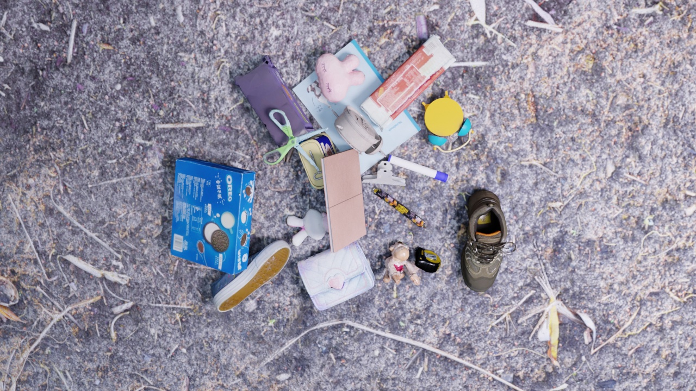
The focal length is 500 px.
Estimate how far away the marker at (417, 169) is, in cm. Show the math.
Edge pixels: (387, 157), (447, 178)
Physical size across the view ≈ 14.6 cm
Size in pixels = √((447 − 387)² + (178 − 157)²) = 64 px
Depth = focal length × physical size / size in pixels = 500 × 14.6 / 64 = 114.1 cm
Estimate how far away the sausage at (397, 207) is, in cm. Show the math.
Edge pixels: (373, 188), (425, 226)
Physical size across the view ≈ 15.2 cm
Size in pixels = √((425 − 373)² + (226 − 188)²) = 64 px
Depth = focal length × physical size / size in pixels = 500 × 15.2 / 64 = 118.8 cm
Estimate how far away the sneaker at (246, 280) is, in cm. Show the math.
Edge pixels: (213, 303), (290, 246)
Physical size across the view ≈ 23.0 cm
Size in pixels = √((290 − 213)² + (303 − 246)²) = 96 px
Depth = focal length × physical size / size in pixels = 500 × 23.0 / 96 = 119.8 cm
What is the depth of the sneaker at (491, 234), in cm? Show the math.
Edge pixels: (490, 191), (479, 292)
Physical size across the view ≈ 22.5 cm
Size in pixels = √((490 − 479)² + (292 − 191)²) = 102 px
Depth = focal length × physical size / size in pixels = 500 × 22.5 / 102 = 110.3 cm
